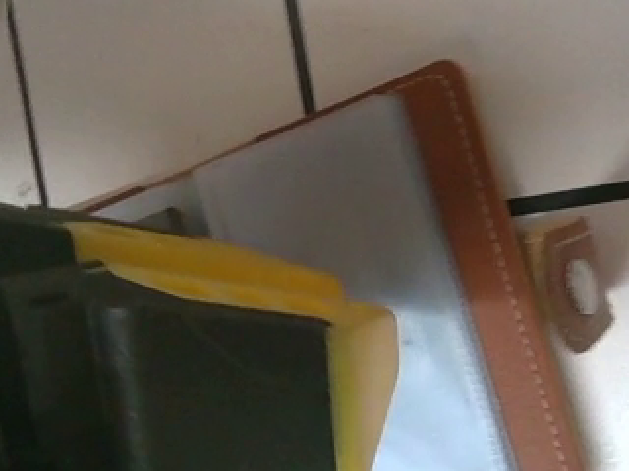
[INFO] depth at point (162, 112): 8.7 inches
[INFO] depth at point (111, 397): 4.4 inches
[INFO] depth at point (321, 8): 7.6 inches
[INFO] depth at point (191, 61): 8.5 inches
